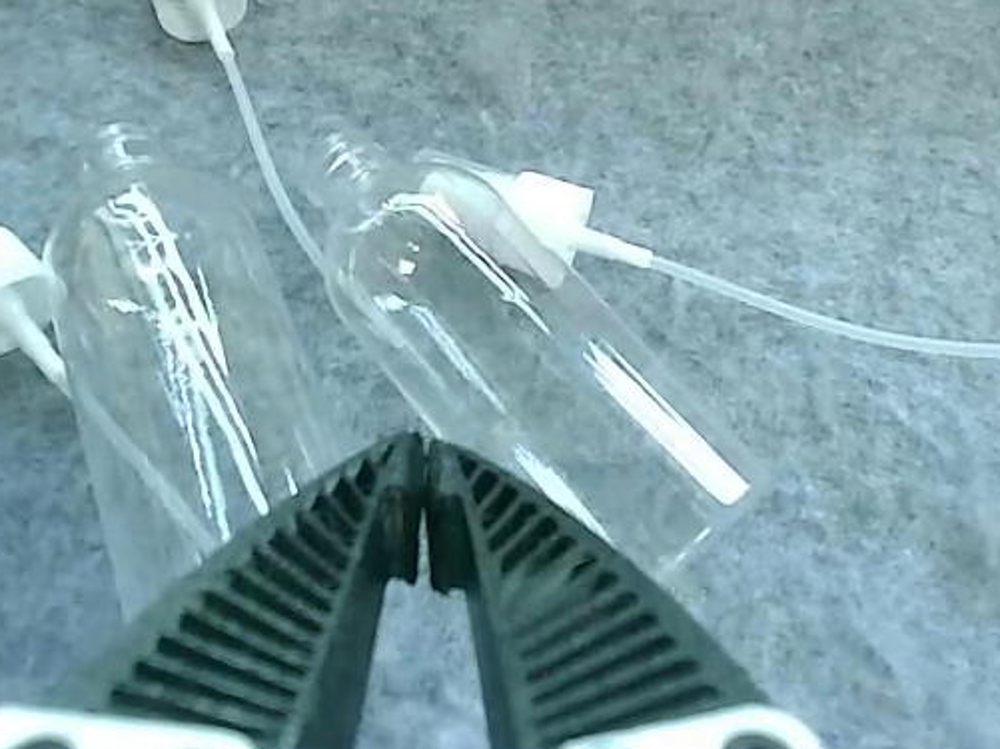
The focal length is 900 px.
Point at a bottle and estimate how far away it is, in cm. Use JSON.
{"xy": [509, 354], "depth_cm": 19.8}
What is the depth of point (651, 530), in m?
0.18
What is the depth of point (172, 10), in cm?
22.8
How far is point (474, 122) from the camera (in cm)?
23.3
